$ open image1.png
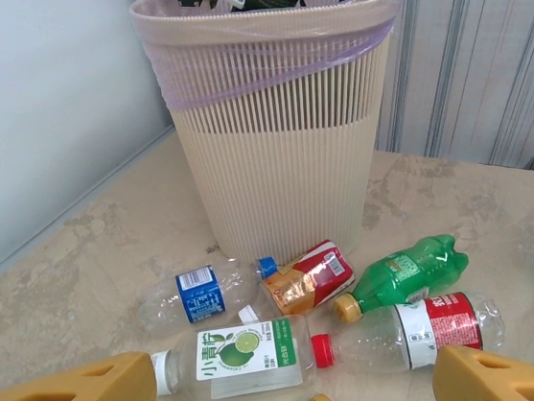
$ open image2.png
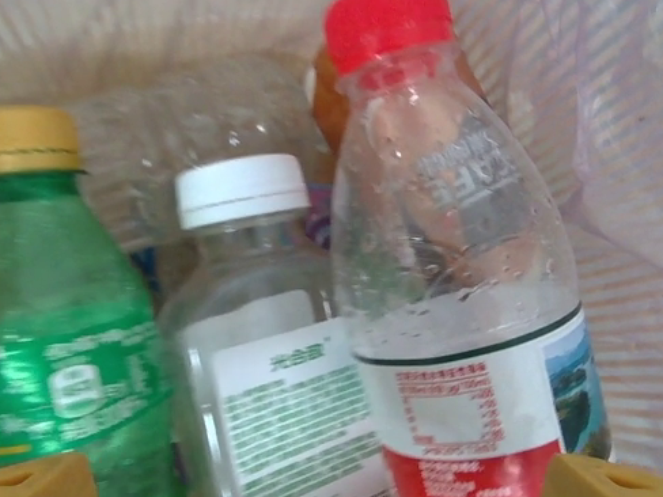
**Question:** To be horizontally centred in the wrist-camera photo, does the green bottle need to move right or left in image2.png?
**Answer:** right

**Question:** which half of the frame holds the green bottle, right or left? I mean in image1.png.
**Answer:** right

